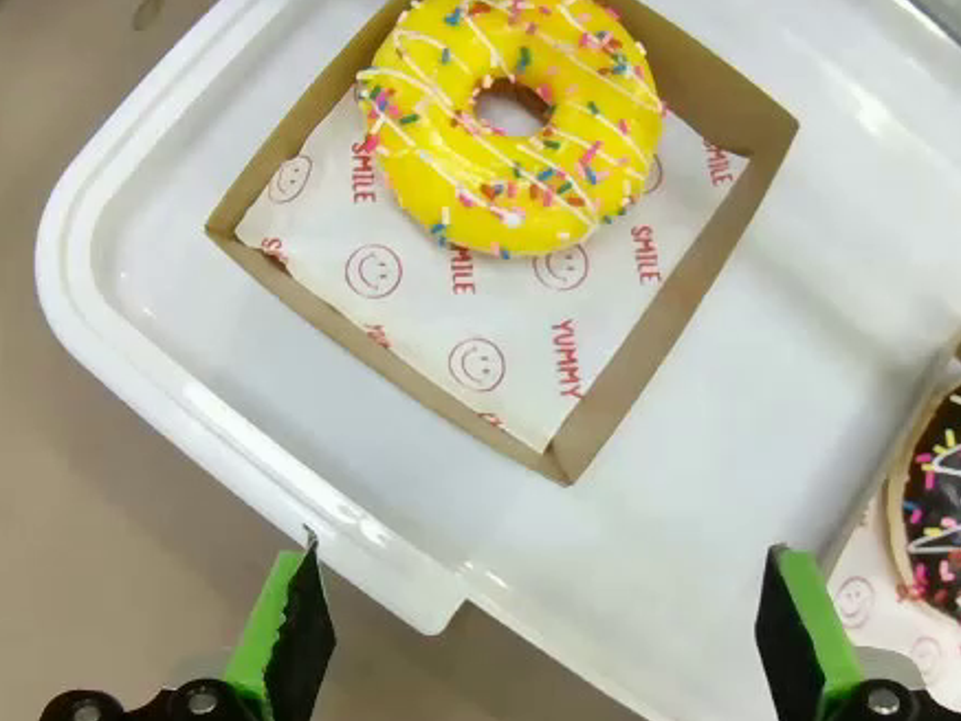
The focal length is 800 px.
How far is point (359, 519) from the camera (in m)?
0.217
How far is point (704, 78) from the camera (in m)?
0.252
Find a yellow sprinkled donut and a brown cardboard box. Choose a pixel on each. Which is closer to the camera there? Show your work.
Yellow sprinkled donut: at (493, 192), depth ≈ 22.5 cm
Brown cardboard box: at (698, 86), depth ≈ 25.5 cm
Depths: 22.5 < 25.5
Answer: yellow sprinkled donut
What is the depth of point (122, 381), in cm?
21.3
